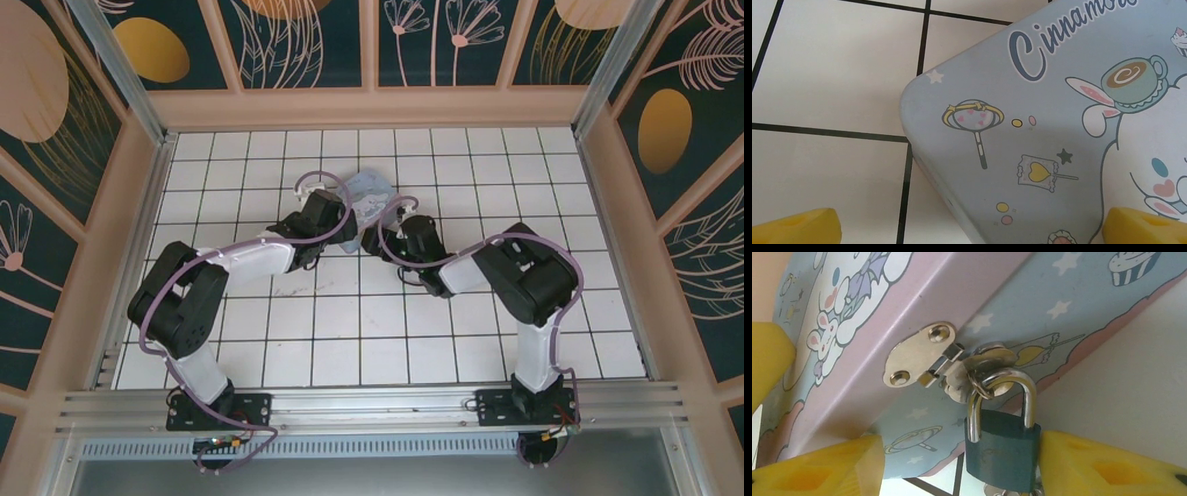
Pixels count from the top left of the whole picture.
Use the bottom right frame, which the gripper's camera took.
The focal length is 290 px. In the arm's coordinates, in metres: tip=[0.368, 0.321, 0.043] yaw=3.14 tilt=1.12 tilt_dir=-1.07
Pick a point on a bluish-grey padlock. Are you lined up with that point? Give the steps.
Bluish-grey padlock: pixel (1002, 444)
Where the gripper would land, going straight down: (965, 447)
Gap right in the image ≈ 0.015 m
Gap up in the image ≈ 0.000 m
Image right, in the arm's axes = (cos(yaw), sin(yaw)) = (cos(3.14), sin(3.14)) = (-1.000, 0.002)
Image up, in the arm's axes = (-sin(yaw), cos(yaw)) = (-0.002, -1.000)
Move = gap right · image right + gap up · image up = 0.015 · (-1.000, 0.002) + 0.000 · (-0.002, -1.000) = (-0.015, 0.000) m
Goal = tip + move = (0.368, 0.321) + (-0.015, 0.000) = (0.353, 0.321) m
Length of the move = √((-0.015)² + 0.000²) = 0.015 m
Lined up (within 0.02 m)? 0.015 < 0.02, so yes
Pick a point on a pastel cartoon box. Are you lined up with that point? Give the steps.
Pastel cartoon box: pixel (1042, 252)
Where the gripper would land, going straight down: (965, 447)
Gap right in the image ≈ 0.050 m
Gap up in the image ≈ 0.034 m
Image right, in the arm's axes = (cos(yaw), sin(yaw)) = (cos(3.14), sin(3.14)) = (-1.000, 0.002)
Image up, in the arm's axes = (-sin(yaw), cos(yaw)) = (-0.002, -1.000)
Move = gap right · image right + gap up · image up = 0.050 · (-1.000, 0.002) + 0.034 · (-0.002, -1.000) = (-0.050, -0.034) m
Goal = tip + move = (0.368, 0.321) + (-0.050, -0.034) = (0.318, 0.287) m
Length of the move = √((-0.050)² + (-0.034)²) = 0.060 m
Lined up (within 0.02 m)? 0.060 ≥ 0.02, so no
